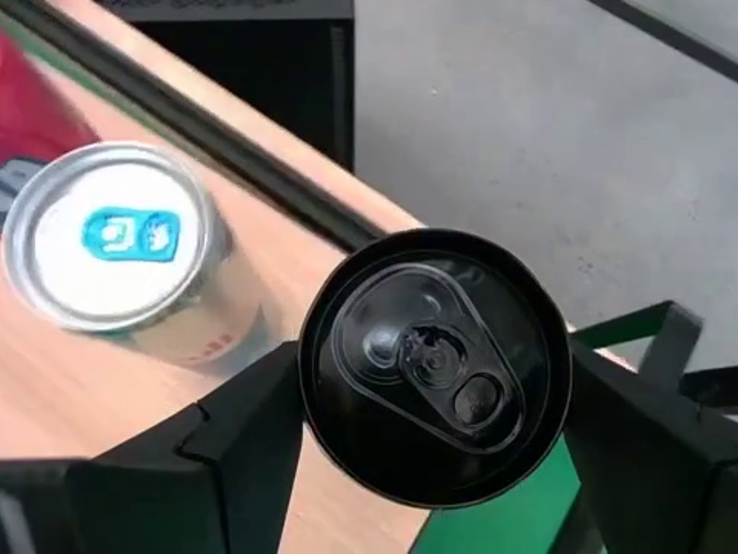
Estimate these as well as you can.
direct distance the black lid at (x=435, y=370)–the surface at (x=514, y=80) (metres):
1.5
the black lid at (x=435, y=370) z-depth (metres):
0.1
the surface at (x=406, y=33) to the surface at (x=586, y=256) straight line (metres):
0.8
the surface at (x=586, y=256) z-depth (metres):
1.2
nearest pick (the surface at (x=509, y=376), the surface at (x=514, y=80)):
surface at (x=509, y=376)
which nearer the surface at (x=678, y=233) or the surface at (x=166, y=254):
surface at (x=166, y=254)
